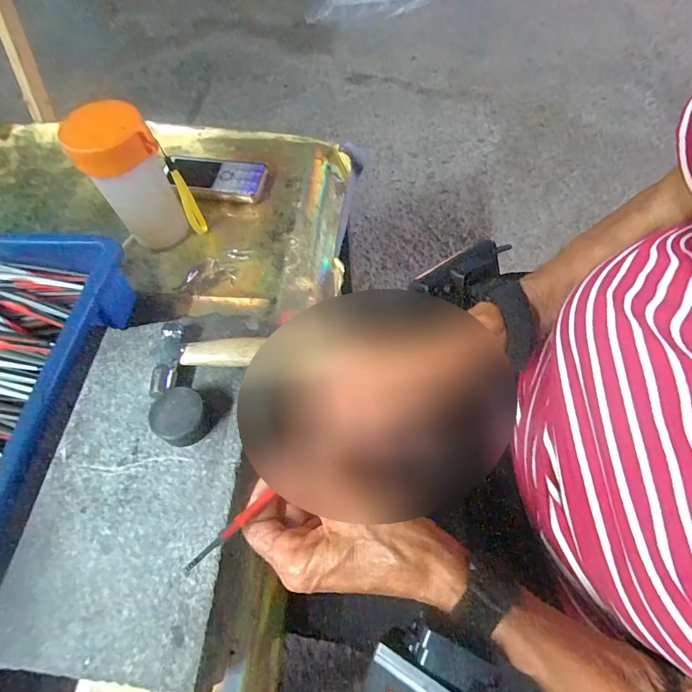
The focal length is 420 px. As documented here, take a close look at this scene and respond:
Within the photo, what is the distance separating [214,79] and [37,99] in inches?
33.83

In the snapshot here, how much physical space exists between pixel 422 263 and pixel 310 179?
0.625 meters

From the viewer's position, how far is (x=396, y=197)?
4.048 ft

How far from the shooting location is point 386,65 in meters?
1.552

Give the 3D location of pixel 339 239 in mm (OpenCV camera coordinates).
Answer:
(-8, -127, 504)

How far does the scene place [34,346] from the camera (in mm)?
346

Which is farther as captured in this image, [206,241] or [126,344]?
[206,241]

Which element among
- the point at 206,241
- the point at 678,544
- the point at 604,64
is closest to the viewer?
the point at 678,544

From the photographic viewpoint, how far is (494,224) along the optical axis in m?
1.155

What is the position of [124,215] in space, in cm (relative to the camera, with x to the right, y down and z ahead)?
(-22.1, -13.0, 42.2)

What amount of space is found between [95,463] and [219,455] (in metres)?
0.087

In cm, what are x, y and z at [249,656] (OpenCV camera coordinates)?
(-6.7, 21.6, 29.5)

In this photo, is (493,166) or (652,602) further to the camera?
(493,166)

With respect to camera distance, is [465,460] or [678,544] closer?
[678,544]

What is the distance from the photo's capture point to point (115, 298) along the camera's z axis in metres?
0.390

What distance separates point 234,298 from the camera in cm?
42.8

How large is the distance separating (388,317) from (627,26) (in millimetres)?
2087

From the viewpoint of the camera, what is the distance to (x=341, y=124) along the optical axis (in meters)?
1.423

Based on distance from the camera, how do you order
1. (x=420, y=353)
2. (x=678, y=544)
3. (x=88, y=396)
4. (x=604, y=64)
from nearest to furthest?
(x=678, y=544)
(x=420, y=353)
(x=88, y=396)
(x=604, y=64)

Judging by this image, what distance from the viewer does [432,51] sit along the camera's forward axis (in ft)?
5.233

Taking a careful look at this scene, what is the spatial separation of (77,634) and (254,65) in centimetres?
178.8

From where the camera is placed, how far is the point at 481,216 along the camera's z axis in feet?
3.878

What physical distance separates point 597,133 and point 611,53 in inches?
19.85
